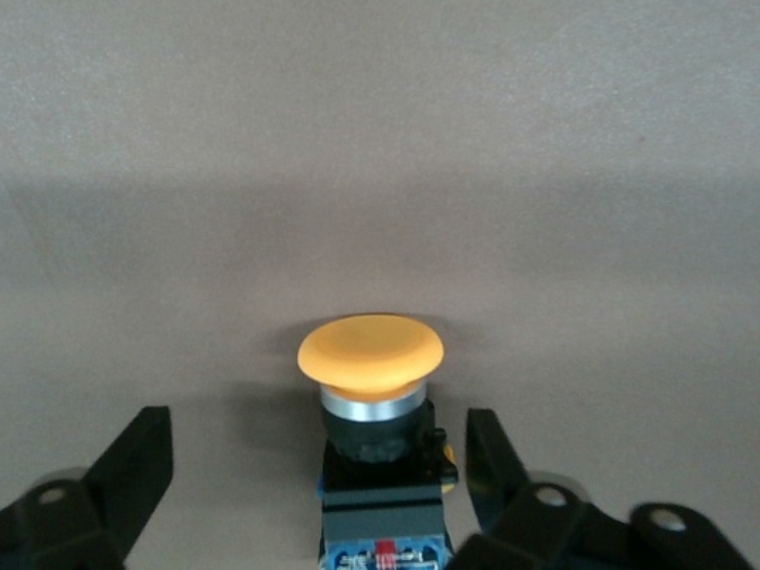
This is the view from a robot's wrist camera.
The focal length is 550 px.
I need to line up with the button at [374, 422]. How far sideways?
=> Roughly 1.6 cm right for the button at [374, 422].
